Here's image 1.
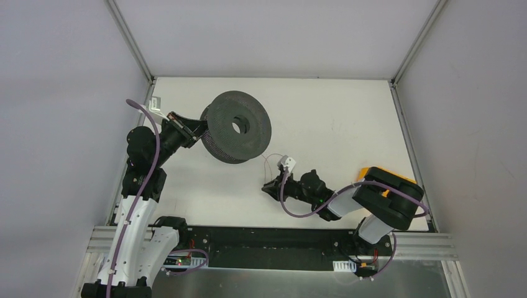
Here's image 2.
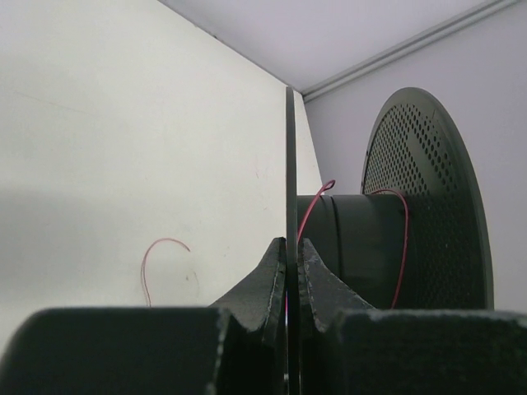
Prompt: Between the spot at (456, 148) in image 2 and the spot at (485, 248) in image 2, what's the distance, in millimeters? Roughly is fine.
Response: 40 millimetres.

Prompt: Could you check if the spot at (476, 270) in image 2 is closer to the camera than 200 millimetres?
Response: Yes.

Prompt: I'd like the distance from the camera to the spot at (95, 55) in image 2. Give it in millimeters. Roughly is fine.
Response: 504 millimetres.

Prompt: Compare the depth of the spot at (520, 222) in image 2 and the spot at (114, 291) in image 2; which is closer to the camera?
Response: The spot at (114, 291) in image 2.

